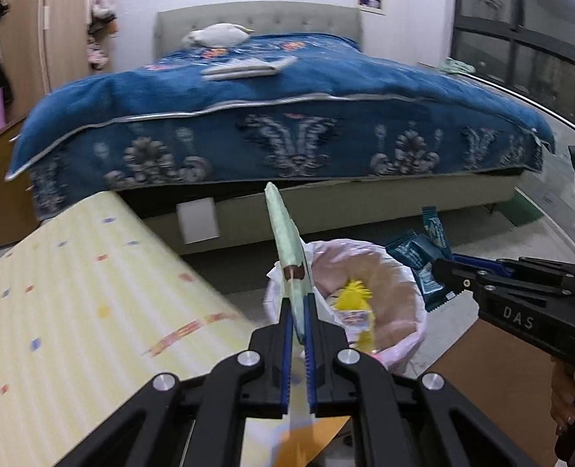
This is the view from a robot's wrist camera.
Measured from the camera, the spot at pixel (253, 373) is 71 mm away.
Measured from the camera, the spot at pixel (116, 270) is 246 mm away.
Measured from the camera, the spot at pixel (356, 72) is 480 mm away.
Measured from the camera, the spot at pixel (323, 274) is 532 mm away.
